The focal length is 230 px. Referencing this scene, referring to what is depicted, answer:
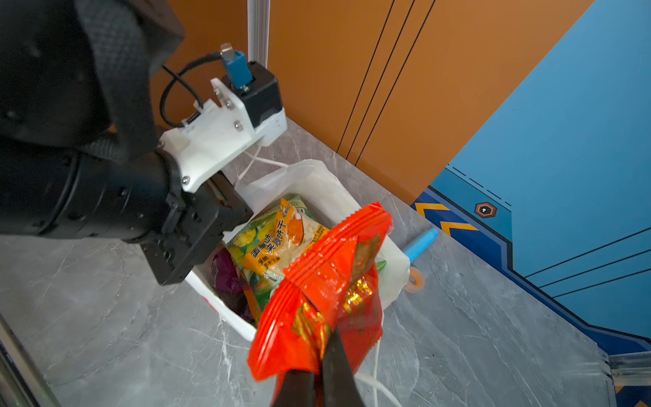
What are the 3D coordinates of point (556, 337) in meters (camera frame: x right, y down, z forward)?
(0.562, 0.308, 0.536)

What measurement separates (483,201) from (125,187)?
66.5 cm

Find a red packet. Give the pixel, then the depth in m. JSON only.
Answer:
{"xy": [317, 282], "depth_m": 0.080}

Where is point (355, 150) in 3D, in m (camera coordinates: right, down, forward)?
(0.115, -0.135, 0.701)

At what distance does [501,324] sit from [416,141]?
0.44m

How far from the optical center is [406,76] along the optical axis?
0.51m

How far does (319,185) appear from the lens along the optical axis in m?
0.30

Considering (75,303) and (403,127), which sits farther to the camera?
(403,127)

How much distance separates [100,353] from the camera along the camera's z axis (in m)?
0.35

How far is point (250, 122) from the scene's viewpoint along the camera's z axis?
159 millimetres

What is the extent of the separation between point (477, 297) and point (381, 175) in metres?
0.37

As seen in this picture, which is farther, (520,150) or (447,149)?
(447,149)

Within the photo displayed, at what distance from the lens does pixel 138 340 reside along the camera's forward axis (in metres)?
0.36

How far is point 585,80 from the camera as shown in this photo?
36.1 centimetres

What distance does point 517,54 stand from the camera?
390 mm

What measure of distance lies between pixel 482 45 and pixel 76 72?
1.802 feet

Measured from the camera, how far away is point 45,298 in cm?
36.7
